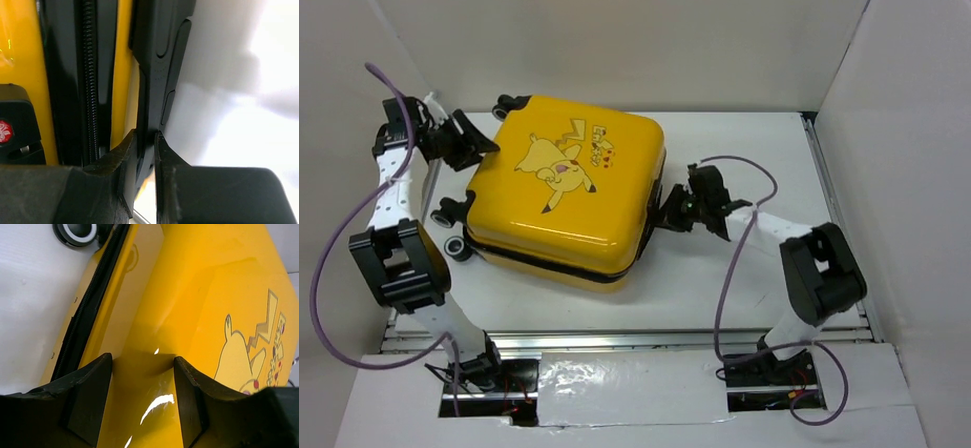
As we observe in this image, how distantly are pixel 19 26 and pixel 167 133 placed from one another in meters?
0.181

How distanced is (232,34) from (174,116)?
10.8 cm

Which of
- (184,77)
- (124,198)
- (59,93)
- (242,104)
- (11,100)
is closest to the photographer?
(124,198)

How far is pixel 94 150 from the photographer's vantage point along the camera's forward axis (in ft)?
0.507

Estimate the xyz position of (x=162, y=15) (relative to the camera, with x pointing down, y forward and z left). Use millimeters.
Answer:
(-53, 102, -5)

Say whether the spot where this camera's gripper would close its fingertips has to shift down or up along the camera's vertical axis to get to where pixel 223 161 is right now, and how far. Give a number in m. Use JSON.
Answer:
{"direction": "down", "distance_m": 0.034}

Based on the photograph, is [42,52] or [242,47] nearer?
[42,52]

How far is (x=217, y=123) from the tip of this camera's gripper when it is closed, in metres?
0.078

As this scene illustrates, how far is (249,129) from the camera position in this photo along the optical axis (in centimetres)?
16.3

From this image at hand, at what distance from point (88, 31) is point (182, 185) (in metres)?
0.107

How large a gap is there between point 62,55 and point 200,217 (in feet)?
0.401

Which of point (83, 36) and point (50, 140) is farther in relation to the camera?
point (50, 140)

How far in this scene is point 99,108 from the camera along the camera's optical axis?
137 millimetres

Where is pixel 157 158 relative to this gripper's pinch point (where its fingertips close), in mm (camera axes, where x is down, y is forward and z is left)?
(4, -61, -8)

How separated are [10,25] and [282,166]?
21.6 centimetres

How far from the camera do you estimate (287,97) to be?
0.137 meters

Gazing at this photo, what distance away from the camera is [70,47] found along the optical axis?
11.4cm

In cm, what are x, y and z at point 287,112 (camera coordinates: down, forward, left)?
(0.1, 13.9, -10.3)

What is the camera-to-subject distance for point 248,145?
0.550 feet

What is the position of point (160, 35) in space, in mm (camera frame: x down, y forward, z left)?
(-45, 108, -4)

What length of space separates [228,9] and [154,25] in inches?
3.33

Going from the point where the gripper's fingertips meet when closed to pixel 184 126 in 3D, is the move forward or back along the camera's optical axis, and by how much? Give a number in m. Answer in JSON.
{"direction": "forward", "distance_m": 0.066}

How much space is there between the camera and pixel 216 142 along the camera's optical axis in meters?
0.191

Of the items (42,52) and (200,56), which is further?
(200,56)

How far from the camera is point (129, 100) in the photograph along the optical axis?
0.484ft

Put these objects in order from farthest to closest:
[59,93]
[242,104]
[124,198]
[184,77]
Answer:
[184,77] → [242,104] → [59,93] → [124,198]

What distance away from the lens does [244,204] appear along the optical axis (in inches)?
1.15
